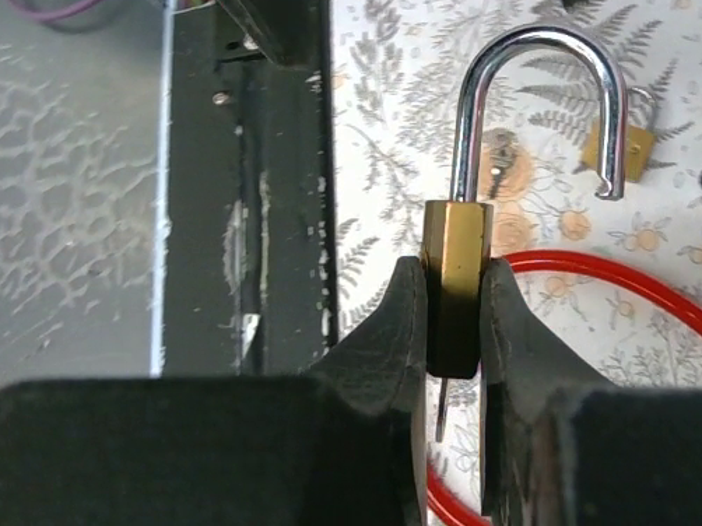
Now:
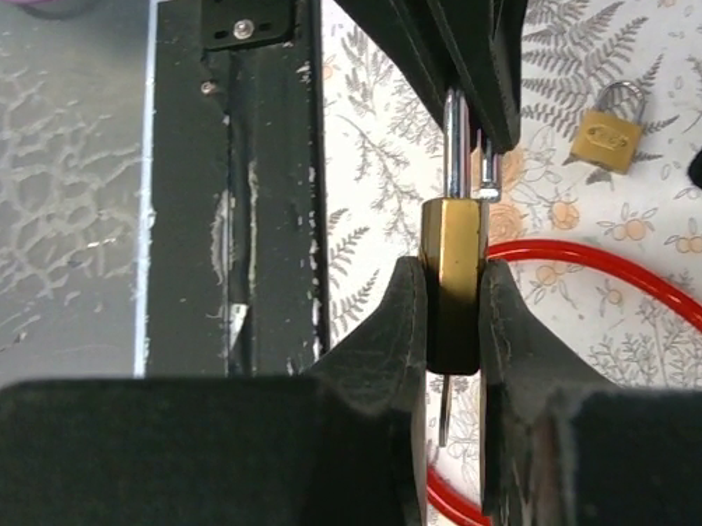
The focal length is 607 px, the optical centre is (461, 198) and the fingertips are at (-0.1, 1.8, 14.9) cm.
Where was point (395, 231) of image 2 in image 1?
[404, 241]
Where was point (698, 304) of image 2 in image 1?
out of view
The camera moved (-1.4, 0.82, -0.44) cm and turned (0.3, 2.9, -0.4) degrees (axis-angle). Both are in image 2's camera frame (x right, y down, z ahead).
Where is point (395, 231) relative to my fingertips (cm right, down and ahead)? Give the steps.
In image 1: (404, 241)
Lens distortion: small
Without the rotation = (404, 241) rotated by (-0.3, -2.9, 0.4) degrees = (372, 244)
Disparity in x = 372 - 395 = -23 px
Pixels from centre = 372 - 461 = -89 px
Depth = (focal length * move right - pixels from centre * move ahead) / disparity = (607 * (-1.4) - (-89) * (-0.44)) / (-23) = (-849.8 - 39.16) / (-23) = -888.96 / (-23) = 38.7 cm
Right of the camera = (x - centre x) * depth / focal length = (395 - 461) * 38.7 / 607 = -4.2 cm
Down from the camera = (y - centre y) * depth / focal length = (231 - 198) * 38.7 / 607 = 2.1 cm
Offset = (right, down, depth) - fingertips = (-4.2, 2.1, 38.7) - (-0.1, 1.8, 14.9) = (-4.1, 0.3, 23.8) cm
Between the fingers? no
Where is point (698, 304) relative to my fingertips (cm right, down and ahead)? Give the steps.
In image 1: out of view, so can't triangulate
Depth ~ 34.1 cm
Right of the camera = (x - centre x) * depth / focal length = (698 - 461) * 34.1 / 607 = 13.3 cm
Down from the camera = (y - centre y) * depth / focal length = (304 - 198) * 34.1 / 607 = 6.0 cm
Offset = (right, down, depth) - fingertips = (13.3, 6.0, 34.1) - (-0.1, 1.8, 14.9) = (13.4, 4.2, 19.2) cm
Between the fingers? no
